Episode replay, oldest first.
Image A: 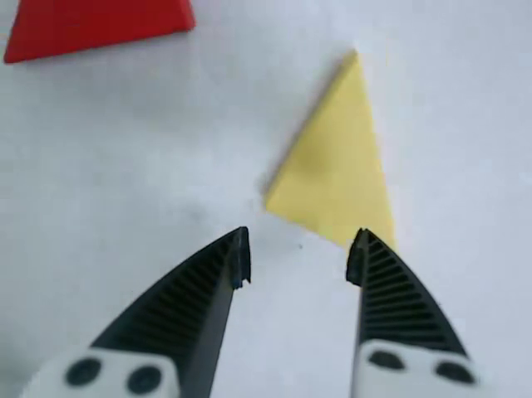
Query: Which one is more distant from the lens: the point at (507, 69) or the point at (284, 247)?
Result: The point at (284, 247)
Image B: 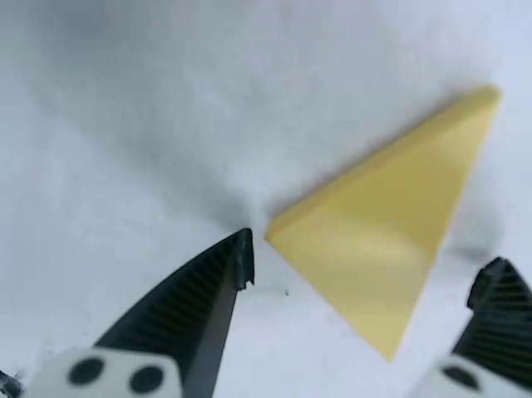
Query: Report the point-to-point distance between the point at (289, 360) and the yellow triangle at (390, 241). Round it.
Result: Roughly 0.08 m
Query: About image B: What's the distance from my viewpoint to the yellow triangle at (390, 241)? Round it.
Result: Roughly 0.13 m
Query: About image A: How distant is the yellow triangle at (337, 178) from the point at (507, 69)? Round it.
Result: Roughly 0.07 m
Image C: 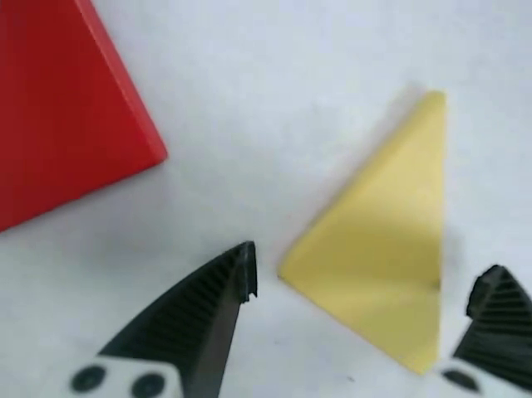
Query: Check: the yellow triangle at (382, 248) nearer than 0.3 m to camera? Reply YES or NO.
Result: YES
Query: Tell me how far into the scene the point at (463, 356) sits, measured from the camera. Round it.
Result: Roughly 0.08 m
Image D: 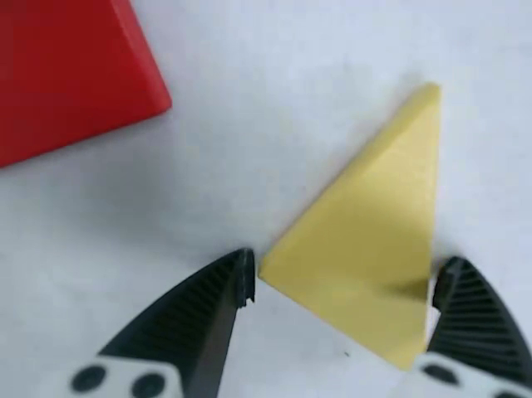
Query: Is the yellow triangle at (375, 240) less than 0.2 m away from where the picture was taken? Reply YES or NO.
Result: YES
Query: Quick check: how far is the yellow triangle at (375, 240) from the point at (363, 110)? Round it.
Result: Roughly 0.04 m
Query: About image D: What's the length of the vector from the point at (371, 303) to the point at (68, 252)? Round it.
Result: Roughly 0.11 m
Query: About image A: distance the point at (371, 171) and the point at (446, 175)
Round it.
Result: Roughly 0.03 m
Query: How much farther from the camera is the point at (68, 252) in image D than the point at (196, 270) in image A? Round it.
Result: 0.02 m
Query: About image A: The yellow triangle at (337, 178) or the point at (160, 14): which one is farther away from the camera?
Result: The yellow triangle at (337, 178)
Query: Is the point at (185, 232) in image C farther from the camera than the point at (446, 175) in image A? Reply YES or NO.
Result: NO
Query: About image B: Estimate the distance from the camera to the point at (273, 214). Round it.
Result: Roughly 0.13 m
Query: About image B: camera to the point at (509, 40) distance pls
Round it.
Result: Roughly 0.09 m
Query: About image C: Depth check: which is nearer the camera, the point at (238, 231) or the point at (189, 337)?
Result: The point at (189, 337)
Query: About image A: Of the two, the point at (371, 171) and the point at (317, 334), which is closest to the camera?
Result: The point at (371, 171)
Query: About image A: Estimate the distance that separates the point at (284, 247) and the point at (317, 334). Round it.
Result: Roughly 0.06 m
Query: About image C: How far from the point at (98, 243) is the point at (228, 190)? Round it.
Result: Roughly 0.05 m
